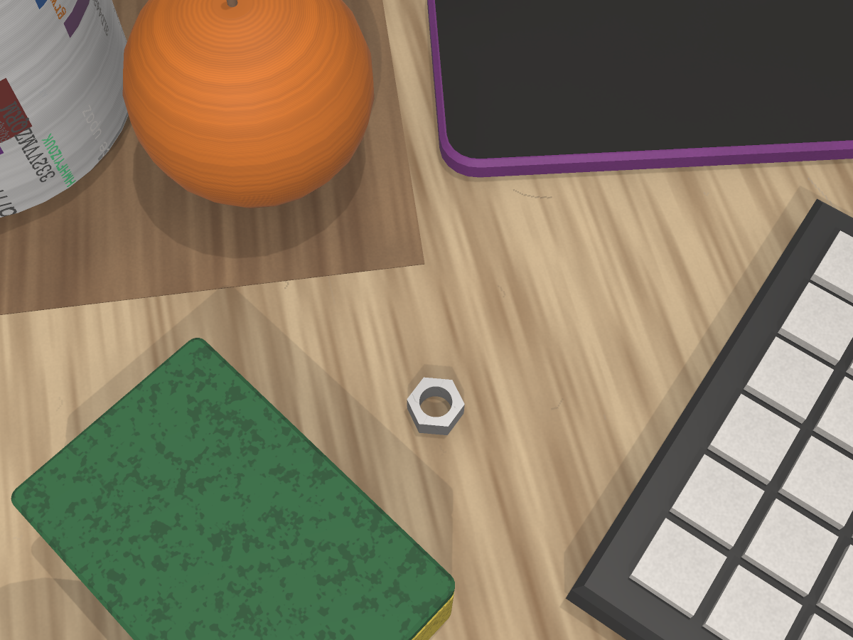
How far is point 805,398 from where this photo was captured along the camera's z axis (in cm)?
25.8

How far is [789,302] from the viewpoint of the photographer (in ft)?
0.90

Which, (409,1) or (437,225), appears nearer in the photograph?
(437,225)

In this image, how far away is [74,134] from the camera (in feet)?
0.93

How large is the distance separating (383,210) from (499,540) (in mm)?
100

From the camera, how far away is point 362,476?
0.874ft

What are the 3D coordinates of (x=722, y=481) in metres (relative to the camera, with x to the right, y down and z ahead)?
(0.070, 0.038, 0.249)

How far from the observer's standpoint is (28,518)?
23.0 centimetres

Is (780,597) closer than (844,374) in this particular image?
Yes

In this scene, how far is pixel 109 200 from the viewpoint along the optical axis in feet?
0.99

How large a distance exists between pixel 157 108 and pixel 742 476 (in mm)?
168

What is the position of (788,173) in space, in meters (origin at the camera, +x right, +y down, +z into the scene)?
(0.106, -0.043, 0.308)

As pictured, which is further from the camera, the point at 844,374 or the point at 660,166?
the point at 660,166

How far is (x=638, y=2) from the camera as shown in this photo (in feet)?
1.07

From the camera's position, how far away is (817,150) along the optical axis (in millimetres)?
303

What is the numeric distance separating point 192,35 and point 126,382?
9.1 centimetres

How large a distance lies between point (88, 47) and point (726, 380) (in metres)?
0.18
